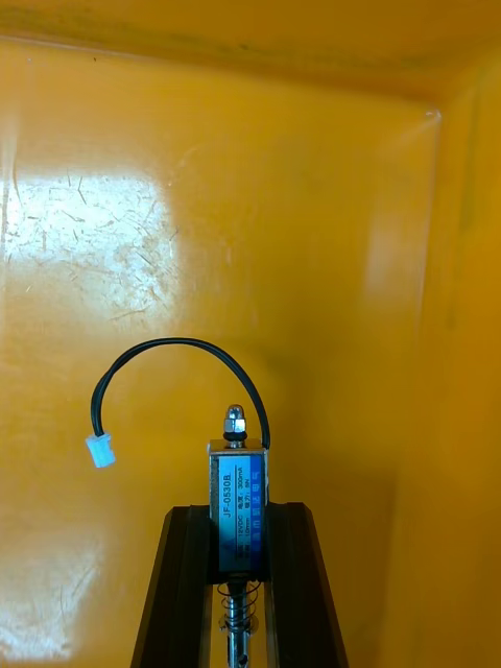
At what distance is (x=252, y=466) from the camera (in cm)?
10.2

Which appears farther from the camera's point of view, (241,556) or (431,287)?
(431,287)

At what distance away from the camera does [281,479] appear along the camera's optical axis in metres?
0.155

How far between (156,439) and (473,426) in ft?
0.348

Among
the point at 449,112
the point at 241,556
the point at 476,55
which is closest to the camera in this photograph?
the point at 241,556

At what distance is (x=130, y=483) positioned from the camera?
148 mm

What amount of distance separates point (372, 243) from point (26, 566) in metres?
0.172

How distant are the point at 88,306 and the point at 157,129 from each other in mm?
65

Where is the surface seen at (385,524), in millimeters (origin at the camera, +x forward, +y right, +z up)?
(161, 58, -80)

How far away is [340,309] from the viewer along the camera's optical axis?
15.2 cm

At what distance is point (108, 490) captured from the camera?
0.482 ft

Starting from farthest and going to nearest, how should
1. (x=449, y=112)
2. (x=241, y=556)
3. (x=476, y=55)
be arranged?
1. (x=449, y=112)
2. (x=476, y=55)
3. (x=241, y=556)

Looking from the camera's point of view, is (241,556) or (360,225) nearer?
(241,556)

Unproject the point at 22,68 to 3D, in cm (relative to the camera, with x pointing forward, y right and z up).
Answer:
(13.3, -7.1, 8.4)

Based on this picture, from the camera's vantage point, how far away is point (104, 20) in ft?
0.408

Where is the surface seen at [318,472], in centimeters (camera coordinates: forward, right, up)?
(15.6, 3.0, -5.7)

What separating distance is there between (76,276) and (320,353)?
0.299 feet

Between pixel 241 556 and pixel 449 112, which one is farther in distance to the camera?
pixel 449 112

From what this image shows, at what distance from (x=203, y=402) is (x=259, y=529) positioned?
0.190 ft

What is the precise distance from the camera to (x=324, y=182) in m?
0.148

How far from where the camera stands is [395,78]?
0.139m

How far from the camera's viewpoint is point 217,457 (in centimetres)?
10.2

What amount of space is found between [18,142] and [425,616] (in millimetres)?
216
